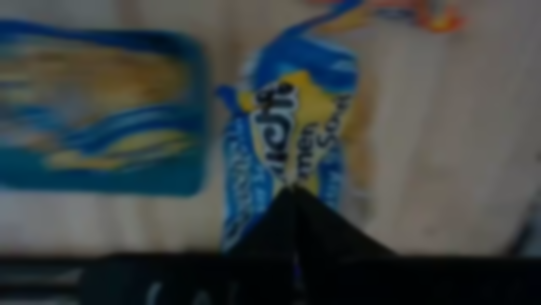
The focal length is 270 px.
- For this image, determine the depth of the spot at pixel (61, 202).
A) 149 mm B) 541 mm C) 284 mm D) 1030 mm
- C) 284 mm
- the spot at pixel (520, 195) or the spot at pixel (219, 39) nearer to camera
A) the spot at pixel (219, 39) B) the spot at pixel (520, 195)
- A) the spot at pixel (219, 39)
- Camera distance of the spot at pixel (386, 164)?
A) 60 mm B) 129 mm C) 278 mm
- C) 278 mm
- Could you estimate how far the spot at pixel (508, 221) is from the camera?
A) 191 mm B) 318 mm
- B) 318 mm
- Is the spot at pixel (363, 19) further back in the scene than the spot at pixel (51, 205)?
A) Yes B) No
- B) No
